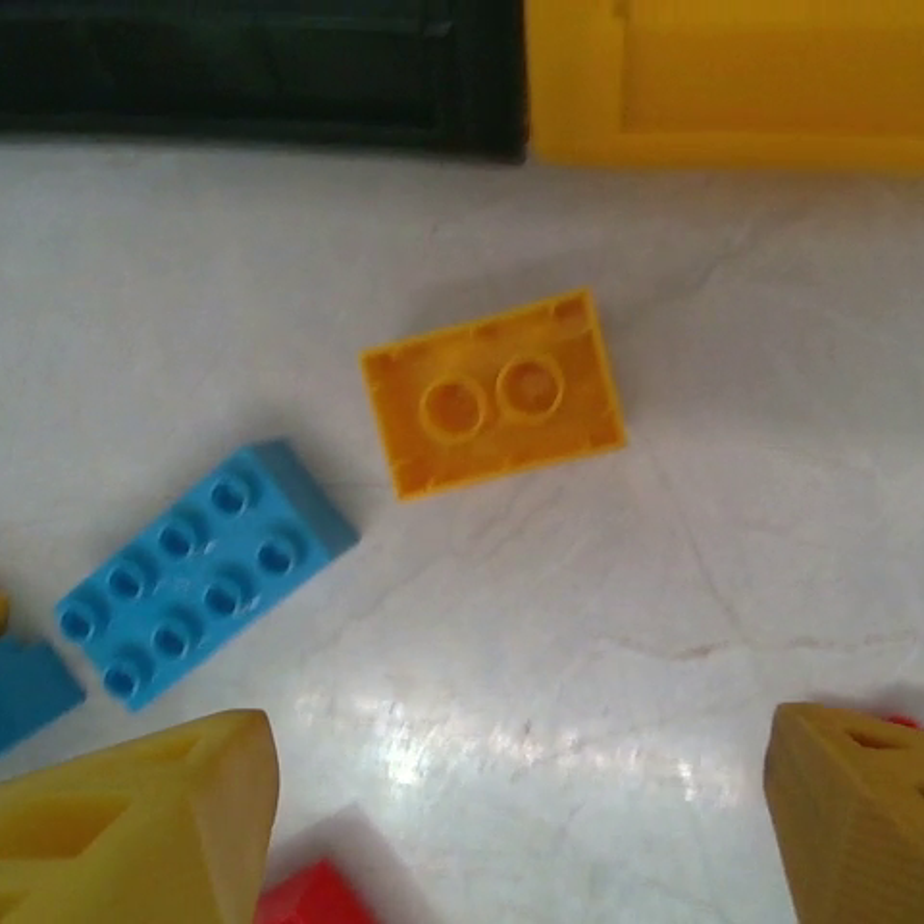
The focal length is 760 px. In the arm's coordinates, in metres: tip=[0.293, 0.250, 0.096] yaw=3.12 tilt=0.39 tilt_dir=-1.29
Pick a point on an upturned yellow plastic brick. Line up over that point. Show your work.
Upturned yellow plastic brick: at (493, 391)
Spot straight below the gripper: (561, 586)
Gap right in the picture ~ -0.012 m
Gap up in the picture ~ 0.045 m
Picture right, in the arm's axes = (cos(yaw), sin(yaw)) = (cos(3.12), sin(3.12)) = (-1.000, 0.022)
Picture up, in the arm's axes = (-sin(yaw), cos(yaw)) = (-0.022, -1.000)
Move = gap right * picture right + gap up * picture up = -0.012 * (-1.000, 0.022) + 0.045 * (-0.022, -1.000) = (0.011, -0.045) m
Target = tip + move = (0.293, 0.250) + (0.011, -0.045) = (0.304, 0.205) m
Length of the move = sqrt(0.011**2 + (-0.045)**2) = 0.046 m
Lined up to begin with (within 0.02 m)? 0.046 >= 0.02, so no
